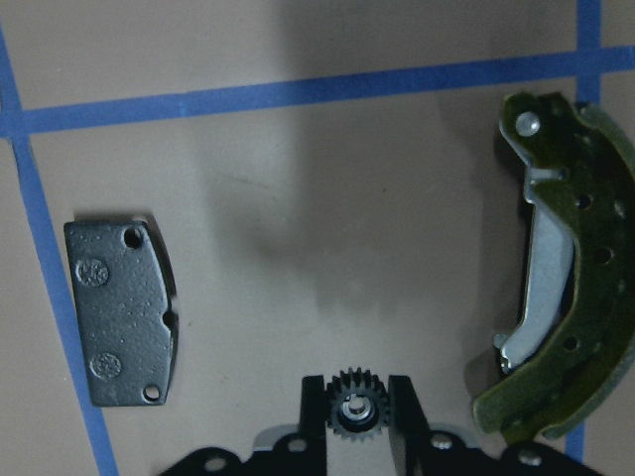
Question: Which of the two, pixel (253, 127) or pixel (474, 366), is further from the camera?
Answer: Pixel (474, 366).

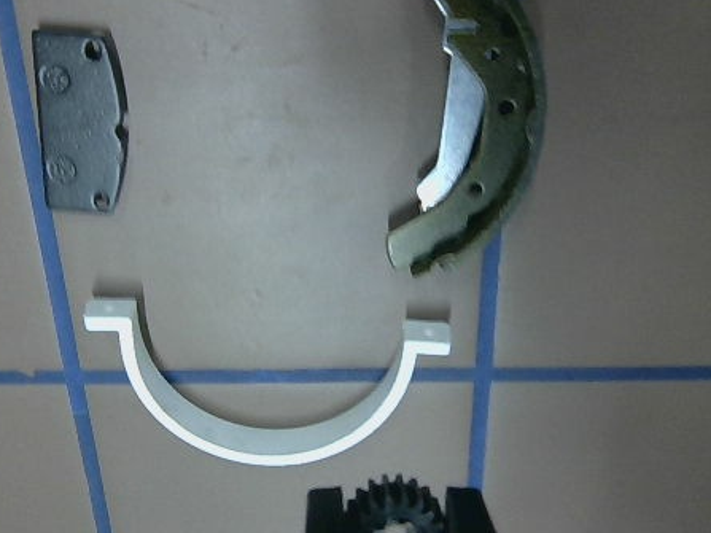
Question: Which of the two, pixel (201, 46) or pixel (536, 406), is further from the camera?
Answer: Pixel (536, 406).

